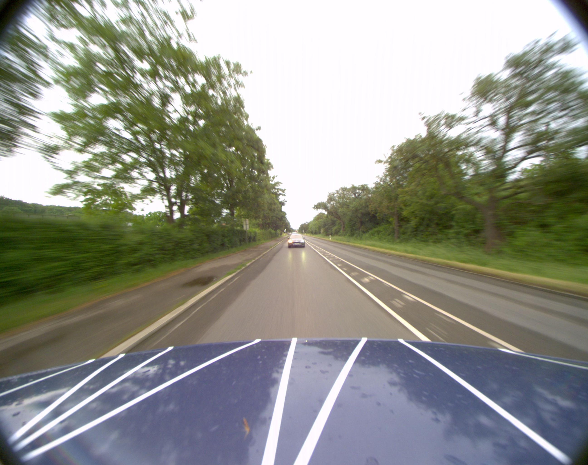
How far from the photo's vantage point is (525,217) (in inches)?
438

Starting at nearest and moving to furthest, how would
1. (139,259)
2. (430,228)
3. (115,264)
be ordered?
(115,264), (139,259), (430,228)

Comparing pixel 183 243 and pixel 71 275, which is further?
pixel 183 243

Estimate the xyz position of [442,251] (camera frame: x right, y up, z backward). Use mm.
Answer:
(9807, -1144, -13790)

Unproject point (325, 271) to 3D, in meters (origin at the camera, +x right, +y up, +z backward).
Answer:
(1.31, -1.56, -8.85)

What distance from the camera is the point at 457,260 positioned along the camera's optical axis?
447 inches

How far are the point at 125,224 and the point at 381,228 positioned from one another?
28.0 meters

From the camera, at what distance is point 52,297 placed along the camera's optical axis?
516 centimetres

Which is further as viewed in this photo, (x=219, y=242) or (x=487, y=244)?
(x=219, y=242)

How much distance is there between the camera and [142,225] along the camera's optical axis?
914cm

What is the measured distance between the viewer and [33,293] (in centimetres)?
496

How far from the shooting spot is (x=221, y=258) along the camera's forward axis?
12.8 m

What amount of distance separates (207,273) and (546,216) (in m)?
17.1

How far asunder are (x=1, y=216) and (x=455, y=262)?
16.4m

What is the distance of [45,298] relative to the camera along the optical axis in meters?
4.99

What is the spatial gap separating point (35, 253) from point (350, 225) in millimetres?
37081

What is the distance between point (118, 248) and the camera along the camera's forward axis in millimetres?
6776

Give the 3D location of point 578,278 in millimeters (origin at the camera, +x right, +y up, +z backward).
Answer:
(9351, -1439, -6825)

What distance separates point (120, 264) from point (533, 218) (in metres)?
19.3

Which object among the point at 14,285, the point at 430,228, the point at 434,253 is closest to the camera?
the point at 14,285

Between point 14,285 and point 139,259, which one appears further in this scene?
point 139,259

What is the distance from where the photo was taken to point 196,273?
27.8ft

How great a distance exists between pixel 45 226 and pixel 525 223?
1908 cm
